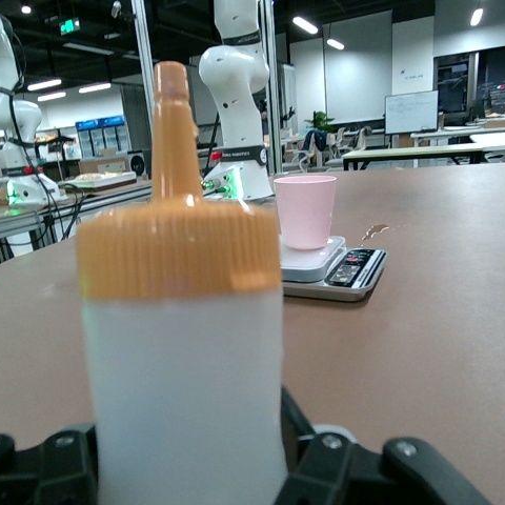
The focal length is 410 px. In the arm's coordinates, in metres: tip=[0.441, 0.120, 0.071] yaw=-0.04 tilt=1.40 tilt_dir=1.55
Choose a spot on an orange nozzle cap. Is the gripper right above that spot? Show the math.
Orange nozzle cap: pixel (178, 226)
Spot straight below the gripper: below the image
Gap right in the image ≈ 0.005 m
Gap up in the image ≈ -0.050 m (measured parallel to the ground, though from here the point appears above the landing spot)
Image right, in the arm's axes = (cos(yaw), sin(yaw)) = (cos(-0.04), sin(-0.04)) = (0.999, -0.040)
Image up, in the arm's axes = (-sin(yaw), cos(yaw)) = (0.040, 0.999)
Move = gap right × image right + gap up × image up = 0.005 × (0.999, -0.040) + (-0.050) × (0.040, 0.999) = (0.003, -0.050) m
New position = tip + move = (0.441, 0.120) + (0.003, -0.050) = (0.444, 0.070) m
Distance to move = √(0.003² + (-0.050)²) = 0.050 m
Lined up (within 0.02 m)? 0.050 ≥ 0.02, so no
